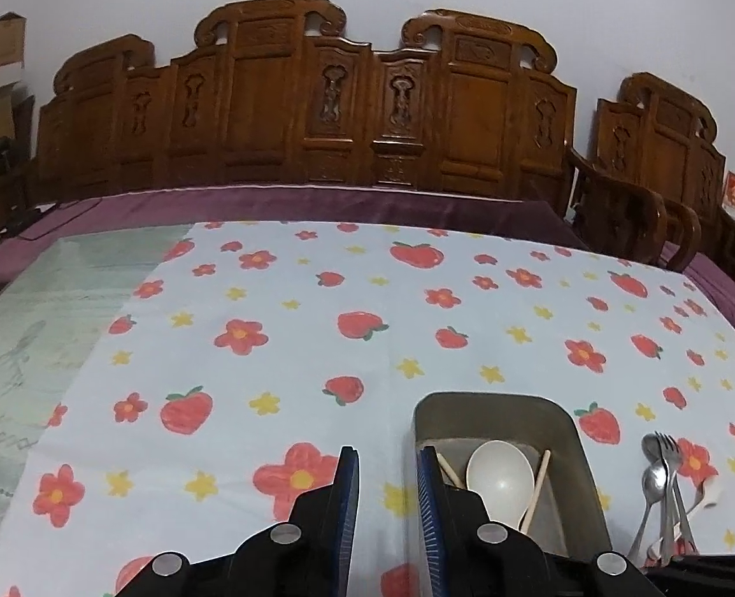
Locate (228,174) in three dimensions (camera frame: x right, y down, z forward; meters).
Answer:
(-0.469, -0.435, 1.235)

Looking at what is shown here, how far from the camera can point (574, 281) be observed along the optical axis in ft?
1.820

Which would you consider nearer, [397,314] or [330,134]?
[397,314]

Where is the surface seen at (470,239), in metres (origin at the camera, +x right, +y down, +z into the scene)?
(0.172, -0.103, 0.640)

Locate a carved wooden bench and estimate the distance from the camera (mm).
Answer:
(314, 100), 1163 mm

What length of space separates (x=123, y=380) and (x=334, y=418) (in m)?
0.220

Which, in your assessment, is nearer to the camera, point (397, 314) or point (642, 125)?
point (397, 314)

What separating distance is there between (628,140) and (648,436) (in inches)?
51.92

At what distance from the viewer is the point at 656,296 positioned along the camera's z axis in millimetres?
559

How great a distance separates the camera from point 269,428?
0.299m

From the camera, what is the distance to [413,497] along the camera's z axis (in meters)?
0.251

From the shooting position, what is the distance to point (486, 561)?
0.066 m

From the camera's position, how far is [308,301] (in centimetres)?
45.4

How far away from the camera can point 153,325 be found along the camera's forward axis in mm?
405

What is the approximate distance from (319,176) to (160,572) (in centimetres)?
126.9

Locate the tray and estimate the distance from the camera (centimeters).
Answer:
(492, 403), 27.4 centimeters

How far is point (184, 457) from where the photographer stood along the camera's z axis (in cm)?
26.6

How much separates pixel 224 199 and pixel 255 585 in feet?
3.806

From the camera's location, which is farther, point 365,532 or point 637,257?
point 637,257

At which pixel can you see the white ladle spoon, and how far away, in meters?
[499,480], 0.243 meters
